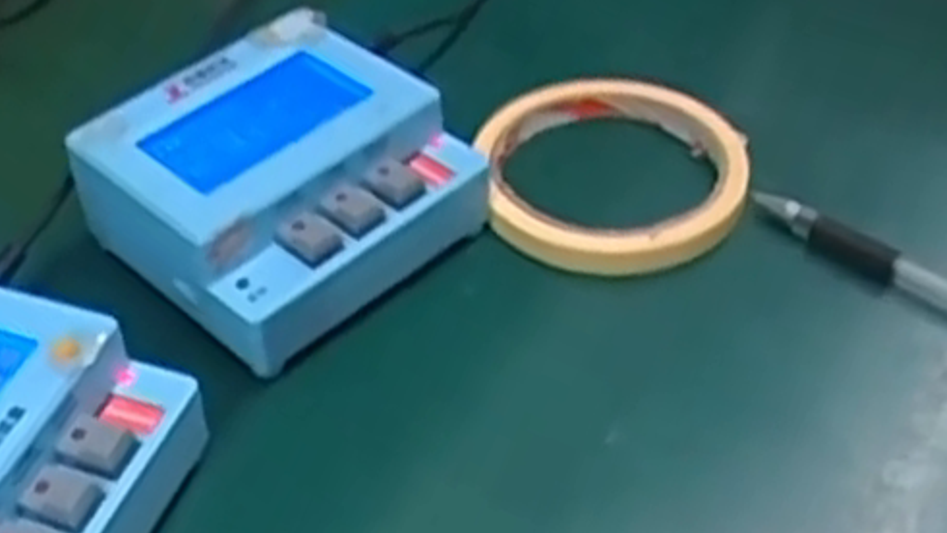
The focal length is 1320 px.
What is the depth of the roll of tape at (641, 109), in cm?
45.9
